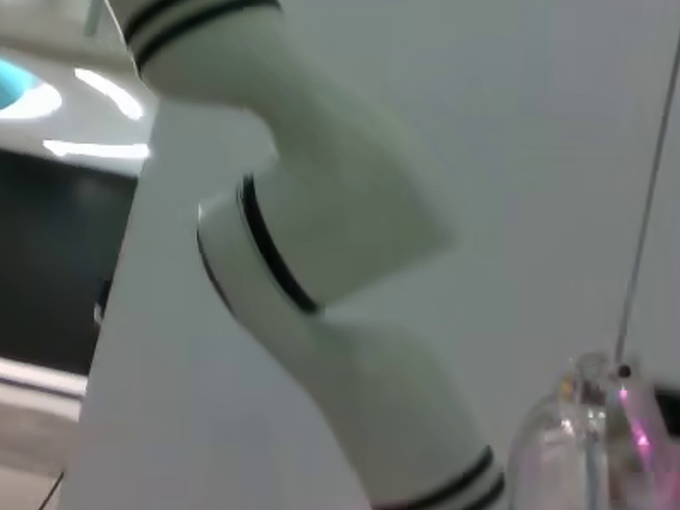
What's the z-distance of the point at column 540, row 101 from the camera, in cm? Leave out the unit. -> 77.8
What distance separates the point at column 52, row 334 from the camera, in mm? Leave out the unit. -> 3674
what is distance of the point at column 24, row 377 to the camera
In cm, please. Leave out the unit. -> 363.0
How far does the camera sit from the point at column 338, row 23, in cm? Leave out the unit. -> 80.2
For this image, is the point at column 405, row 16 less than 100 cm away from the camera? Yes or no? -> yes
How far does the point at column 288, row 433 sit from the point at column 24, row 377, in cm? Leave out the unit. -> 306.7
